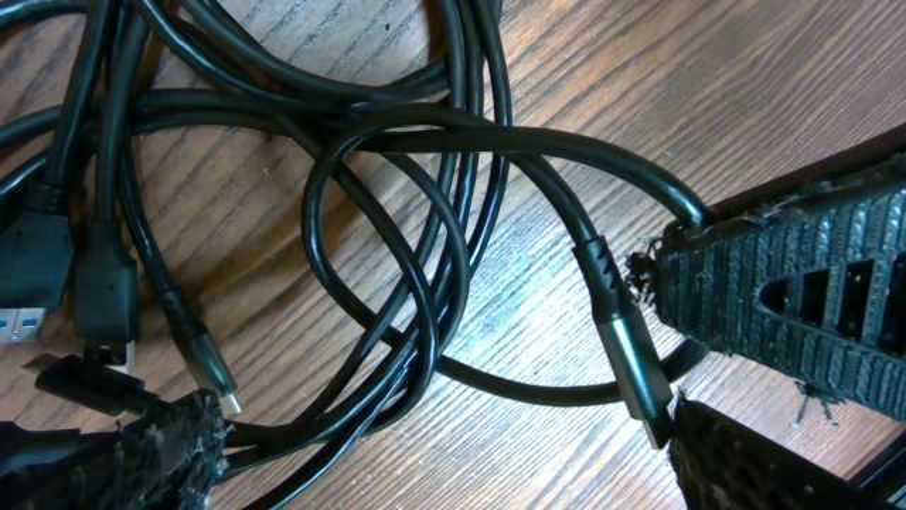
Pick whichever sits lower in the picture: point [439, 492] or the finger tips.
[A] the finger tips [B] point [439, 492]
B
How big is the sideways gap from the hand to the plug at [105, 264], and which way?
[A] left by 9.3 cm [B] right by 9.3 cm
A
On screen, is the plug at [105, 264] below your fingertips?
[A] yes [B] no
B
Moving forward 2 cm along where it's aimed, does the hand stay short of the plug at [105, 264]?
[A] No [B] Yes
B
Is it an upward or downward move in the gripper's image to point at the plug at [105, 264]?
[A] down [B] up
B
